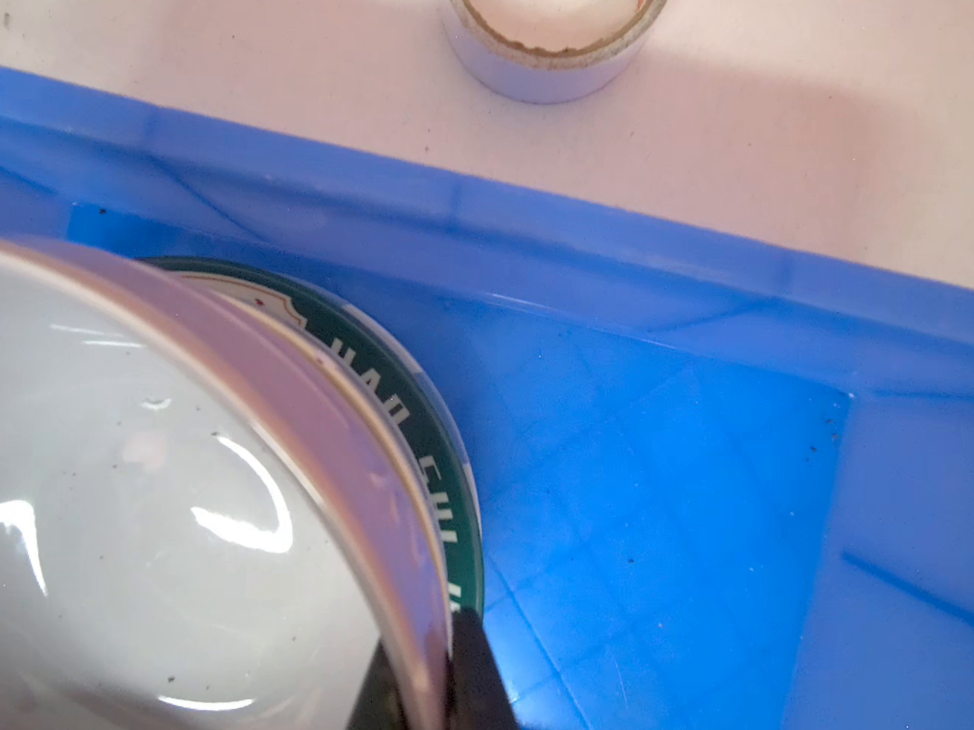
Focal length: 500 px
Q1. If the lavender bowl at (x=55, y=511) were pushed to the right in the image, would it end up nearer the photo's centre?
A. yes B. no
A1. A.

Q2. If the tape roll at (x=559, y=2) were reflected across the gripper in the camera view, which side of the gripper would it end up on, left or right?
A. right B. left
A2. B.

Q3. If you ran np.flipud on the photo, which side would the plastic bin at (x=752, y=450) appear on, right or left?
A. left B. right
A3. B.

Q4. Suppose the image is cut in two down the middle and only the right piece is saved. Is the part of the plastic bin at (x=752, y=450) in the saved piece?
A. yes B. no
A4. A.

